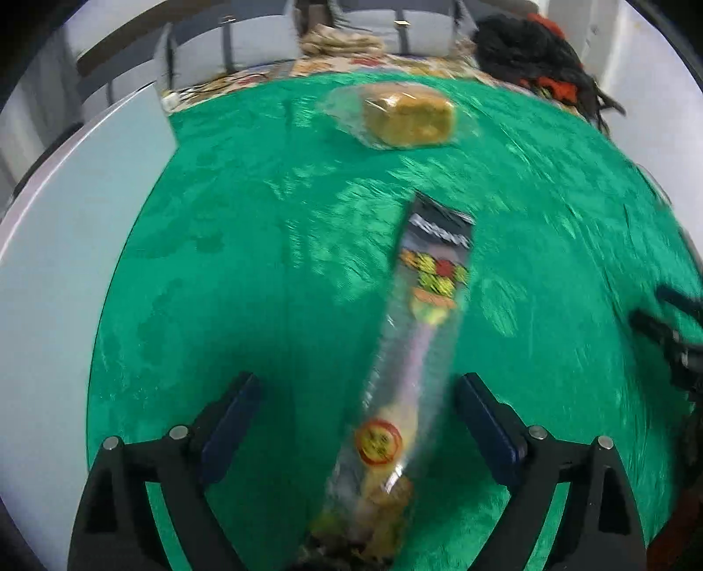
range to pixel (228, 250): 0.156 meters
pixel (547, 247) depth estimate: 0.156 meters
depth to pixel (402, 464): 0.092 meters
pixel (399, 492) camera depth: 0.087 meters
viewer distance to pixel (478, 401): 0.091 meters
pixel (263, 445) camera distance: 0.105 meters
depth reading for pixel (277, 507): 0.091 meters
